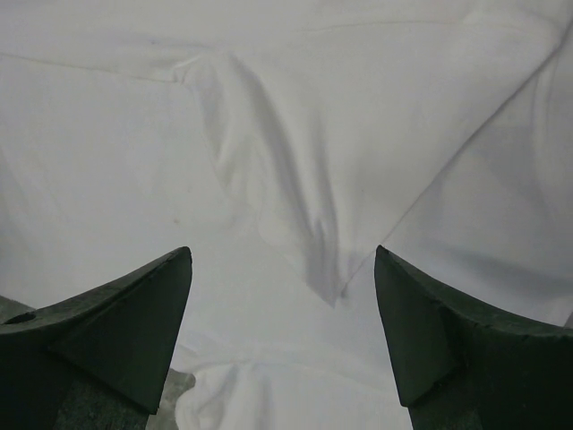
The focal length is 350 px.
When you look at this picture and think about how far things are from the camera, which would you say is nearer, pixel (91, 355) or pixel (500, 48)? Pixel (91, 355)
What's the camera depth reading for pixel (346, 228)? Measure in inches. 9.5 in
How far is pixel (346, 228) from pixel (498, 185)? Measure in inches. 3.7 in
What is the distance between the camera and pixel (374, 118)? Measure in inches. 8.8 in
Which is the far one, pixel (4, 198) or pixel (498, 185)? Pixel (4, 198)
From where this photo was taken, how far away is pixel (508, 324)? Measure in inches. 2.8 in
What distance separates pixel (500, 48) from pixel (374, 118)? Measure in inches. 3.1 in
